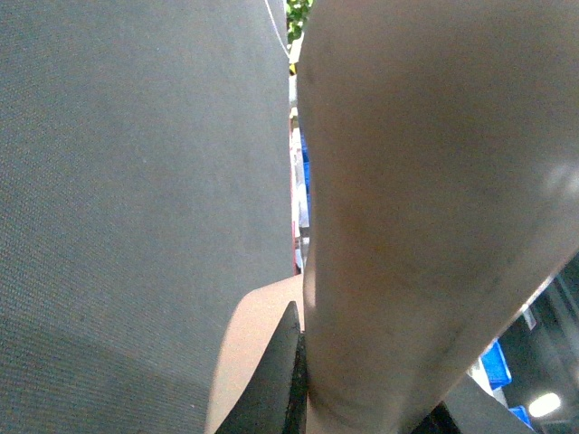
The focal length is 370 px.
the surface at x=175, y=379 or the surface at x=41, y=267 nearer camera	The surface at x=41, y=267.
distance the surface at x=319, y=372 to the surface at x=63, y=237	18.5 centimetres.
the surface at x=349, y=67 distance from the surface at x=175, y=379	25.6 centimetres.
